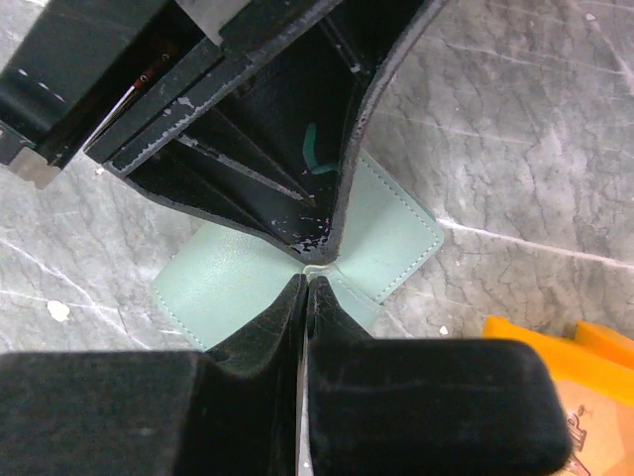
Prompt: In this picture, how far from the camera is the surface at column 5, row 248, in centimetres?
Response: The camera is 17.8 centimetres from the surface at column 5, row 248.

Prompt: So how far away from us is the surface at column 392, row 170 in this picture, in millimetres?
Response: Its depth is about 172 millimetres.

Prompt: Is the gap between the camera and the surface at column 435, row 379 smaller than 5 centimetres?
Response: yep

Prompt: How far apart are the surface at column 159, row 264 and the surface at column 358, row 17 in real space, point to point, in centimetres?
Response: Best guess: 14.6 centimetres.

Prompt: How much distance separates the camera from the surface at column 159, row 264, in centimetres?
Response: 17.8 centimetres or so.

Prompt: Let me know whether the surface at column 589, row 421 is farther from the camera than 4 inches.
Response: yep

